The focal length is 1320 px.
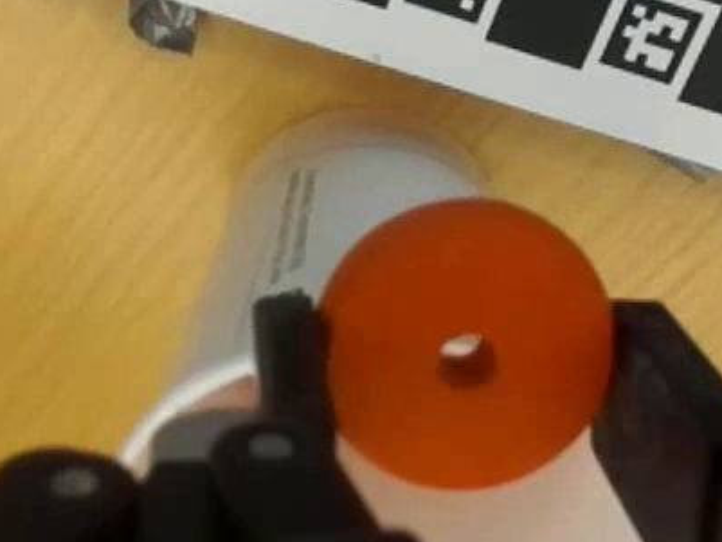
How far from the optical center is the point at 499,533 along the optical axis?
246 millimetres

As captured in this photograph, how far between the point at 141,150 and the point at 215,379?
113 millimetres

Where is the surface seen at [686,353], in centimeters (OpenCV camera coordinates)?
(3.6, 0.9, 15.4)

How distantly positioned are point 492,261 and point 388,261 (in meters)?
0.012

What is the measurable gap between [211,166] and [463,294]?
0.466 feet

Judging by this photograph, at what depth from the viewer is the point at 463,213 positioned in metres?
0.161

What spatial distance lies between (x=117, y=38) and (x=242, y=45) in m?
0.026

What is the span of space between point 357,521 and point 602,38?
16.4 cm

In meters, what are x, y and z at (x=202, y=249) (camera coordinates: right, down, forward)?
(-0.037, -0.005, 0.303)

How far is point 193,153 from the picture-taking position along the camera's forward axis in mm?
290

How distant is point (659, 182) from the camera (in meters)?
0.297

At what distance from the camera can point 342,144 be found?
0.264m

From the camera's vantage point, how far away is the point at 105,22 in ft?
0.896

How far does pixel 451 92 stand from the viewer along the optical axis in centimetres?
28.3

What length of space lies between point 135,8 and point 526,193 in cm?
9.7

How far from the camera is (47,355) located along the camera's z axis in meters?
0.319

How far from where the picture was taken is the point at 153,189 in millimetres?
295

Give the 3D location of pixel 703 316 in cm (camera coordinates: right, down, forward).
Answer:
(7.8, 1.0, 31.6)
